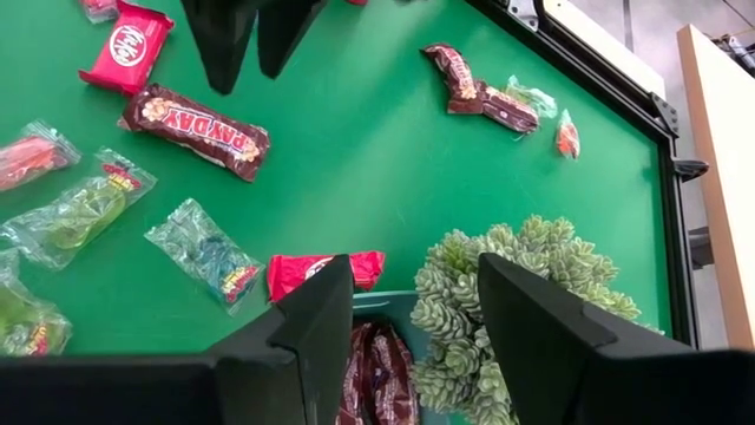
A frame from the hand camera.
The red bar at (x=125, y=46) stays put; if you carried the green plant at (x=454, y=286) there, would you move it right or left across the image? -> left
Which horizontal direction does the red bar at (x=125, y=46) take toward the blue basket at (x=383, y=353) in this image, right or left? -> right
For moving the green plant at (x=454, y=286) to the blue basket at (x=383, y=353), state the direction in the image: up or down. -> down
